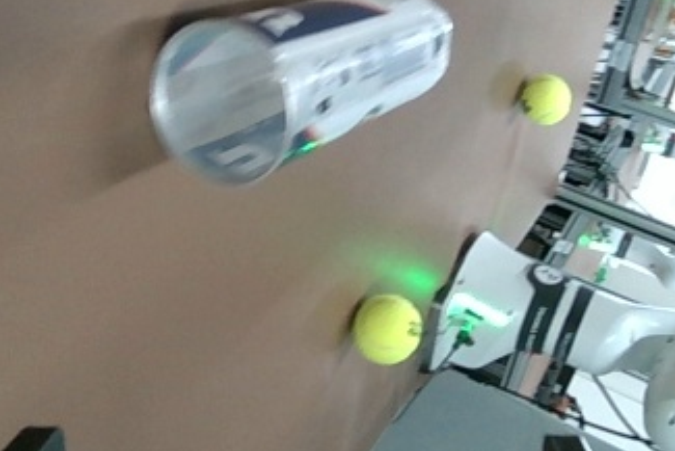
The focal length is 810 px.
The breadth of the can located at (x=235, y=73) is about 6.8 centimetres.
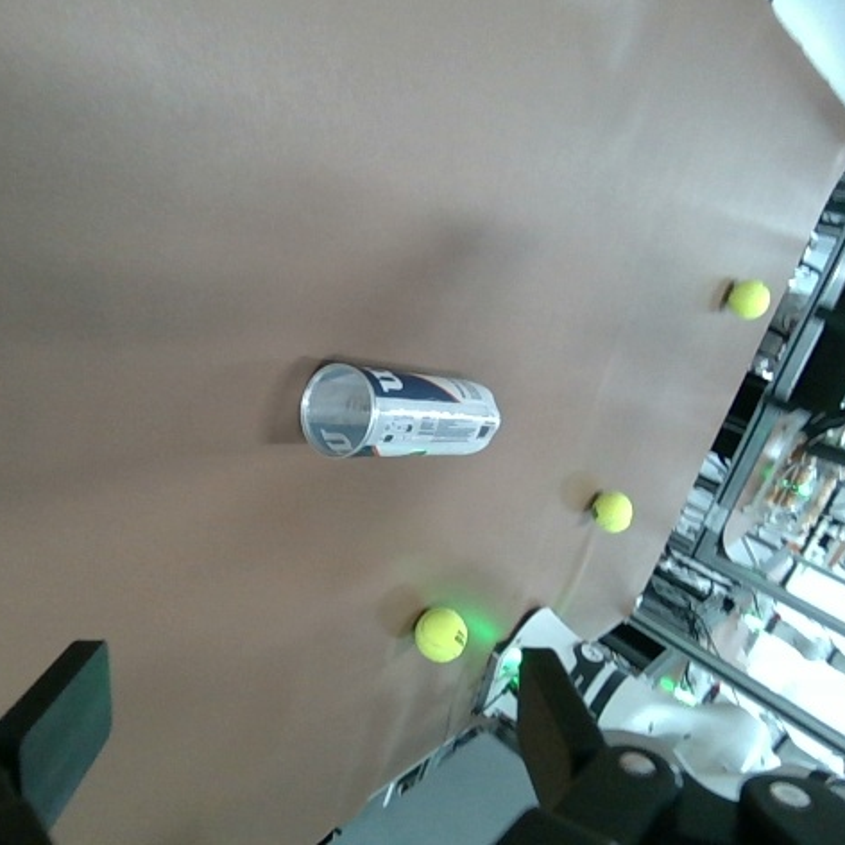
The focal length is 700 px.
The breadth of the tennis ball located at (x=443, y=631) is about 6.3 centimetres.
